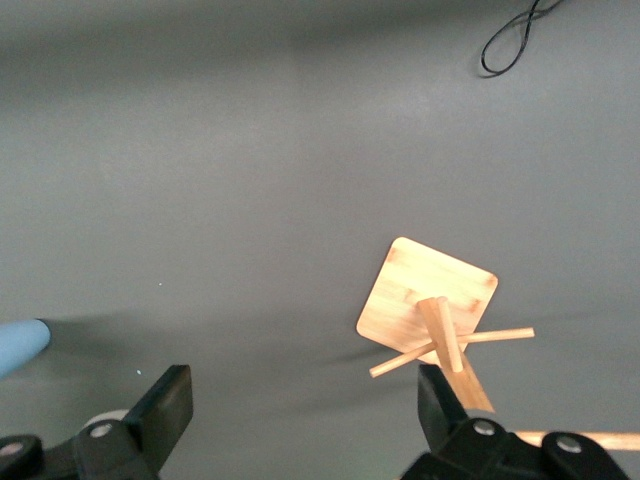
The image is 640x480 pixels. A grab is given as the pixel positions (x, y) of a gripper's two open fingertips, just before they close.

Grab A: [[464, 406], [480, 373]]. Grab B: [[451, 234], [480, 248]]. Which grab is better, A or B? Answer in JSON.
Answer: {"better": "A", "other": "misses"}

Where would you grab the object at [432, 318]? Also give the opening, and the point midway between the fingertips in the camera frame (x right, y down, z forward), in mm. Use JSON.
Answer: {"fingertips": [[452, 402], [494, 385]], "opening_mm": 38, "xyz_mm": [128, 130, 327]}

